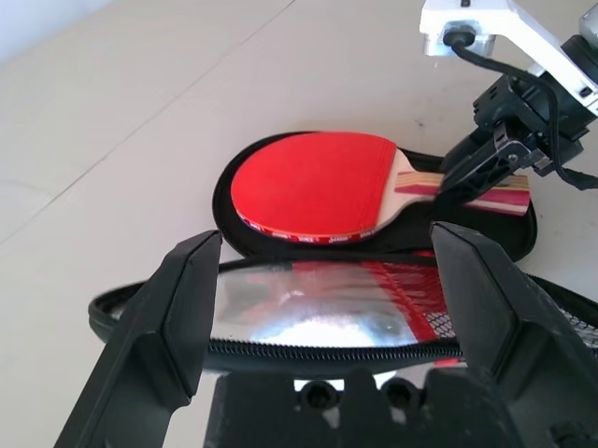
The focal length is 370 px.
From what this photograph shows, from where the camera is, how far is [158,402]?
81mm

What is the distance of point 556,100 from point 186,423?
12.04 inches

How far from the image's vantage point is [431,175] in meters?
0.31

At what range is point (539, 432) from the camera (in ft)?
0.23

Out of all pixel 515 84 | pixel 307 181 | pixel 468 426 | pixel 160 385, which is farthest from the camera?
pixel 307 181

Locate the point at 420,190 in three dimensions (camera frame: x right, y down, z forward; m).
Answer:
(0.099, -0.028, 0.303)

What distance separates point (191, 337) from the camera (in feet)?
0.30

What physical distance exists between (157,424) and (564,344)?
83mm

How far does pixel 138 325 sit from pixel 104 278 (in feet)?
0.94

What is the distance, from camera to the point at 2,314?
0.31 m

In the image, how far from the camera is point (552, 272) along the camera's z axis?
0.892ft

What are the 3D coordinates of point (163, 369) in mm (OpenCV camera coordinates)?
(-30, 31, 80)

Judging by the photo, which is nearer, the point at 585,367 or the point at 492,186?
the point at 585,367

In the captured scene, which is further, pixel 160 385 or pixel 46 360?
pixel 46 360

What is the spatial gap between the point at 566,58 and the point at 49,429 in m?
0.40

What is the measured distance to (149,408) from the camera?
7.7cm

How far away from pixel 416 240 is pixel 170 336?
0.24 meters

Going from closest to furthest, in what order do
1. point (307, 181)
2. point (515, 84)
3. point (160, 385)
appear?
point (160, 385) → point (515, 84) → point (307, 181)

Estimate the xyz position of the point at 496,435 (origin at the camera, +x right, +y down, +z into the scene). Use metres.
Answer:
(0.029, 0.031, 0.053)

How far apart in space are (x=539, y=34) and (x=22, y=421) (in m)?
0.41

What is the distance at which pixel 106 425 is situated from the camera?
0.204ft

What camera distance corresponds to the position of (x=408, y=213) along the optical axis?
0.31 m
